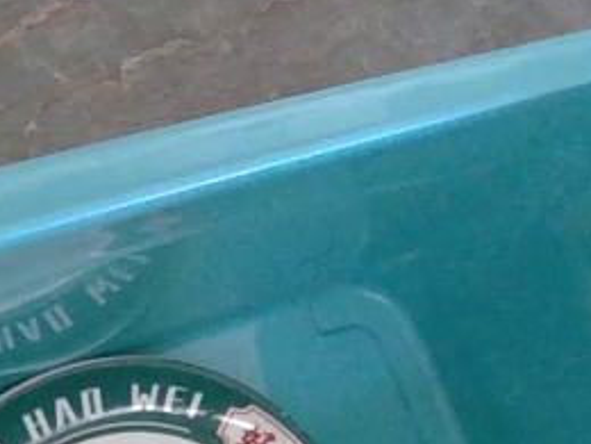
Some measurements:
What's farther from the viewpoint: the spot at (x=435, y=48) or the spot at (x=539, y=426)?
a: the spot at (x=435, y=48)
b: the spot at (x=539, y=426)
a
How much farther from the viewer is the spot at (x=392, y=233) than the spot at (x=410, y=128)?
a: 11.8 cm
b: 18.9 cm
a
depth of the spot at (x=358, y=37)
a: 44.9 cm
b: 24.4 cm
a
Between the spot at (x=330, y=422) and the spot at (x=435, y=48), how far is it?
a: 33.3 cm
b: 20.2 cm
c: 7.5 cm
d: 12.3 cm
b
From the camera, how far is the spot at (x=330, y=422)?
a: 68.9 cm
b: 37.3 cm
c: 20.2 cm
b
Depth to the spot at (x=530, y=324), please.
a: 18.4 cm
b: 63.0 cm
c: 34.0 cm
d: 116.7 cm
c
